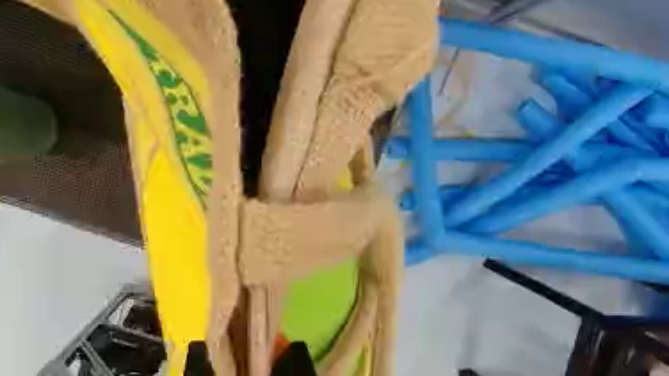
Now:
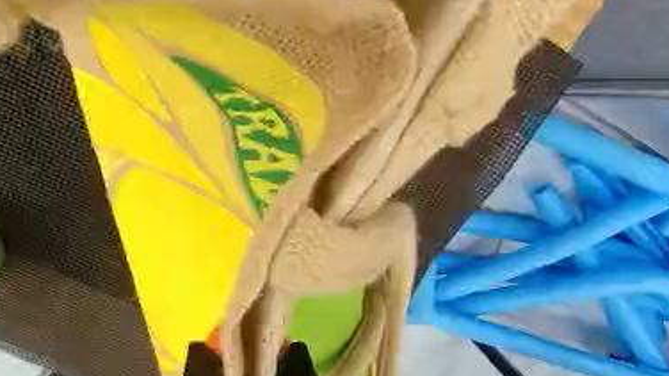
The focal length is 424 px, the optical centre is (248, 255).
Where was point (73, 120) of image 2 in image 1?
hidden
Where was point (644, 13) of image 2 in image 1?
out of view
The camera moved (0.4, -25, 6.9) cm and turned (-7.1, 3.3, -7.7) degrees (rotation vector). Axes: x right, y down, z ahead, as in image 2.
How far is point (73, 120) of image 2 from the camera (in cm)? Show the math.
Match in image 1: hidden, so can't triangulate
Depth by eye ≈ 36.6 cm
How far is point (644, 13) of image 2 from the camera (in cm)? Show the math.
Match in image 1: out of view, so can't triangulate
Depth by eye ≈ 46.8 cm
